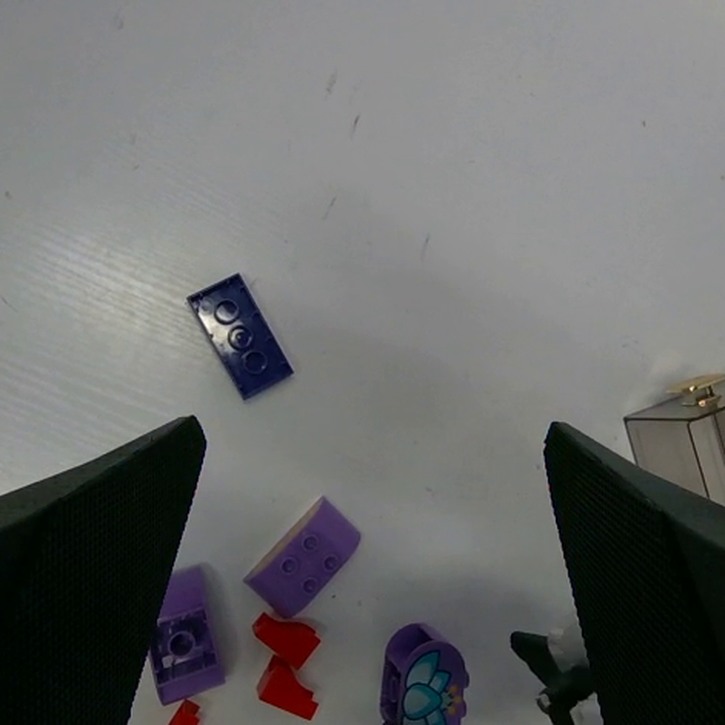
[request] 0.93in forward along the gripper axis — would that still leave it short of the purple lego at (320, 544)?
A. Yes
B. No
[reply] A
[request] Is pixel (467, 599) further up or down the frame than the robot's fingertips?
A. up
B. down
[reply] B
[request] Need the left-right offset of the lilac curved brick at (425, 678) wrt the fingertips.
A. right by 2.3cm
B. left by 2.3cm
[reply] A
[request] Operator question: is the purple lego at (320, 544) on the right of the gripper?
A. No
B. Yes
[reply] A
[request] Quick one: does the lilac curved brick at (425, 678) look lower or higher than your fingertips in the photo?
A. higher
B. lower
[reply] B
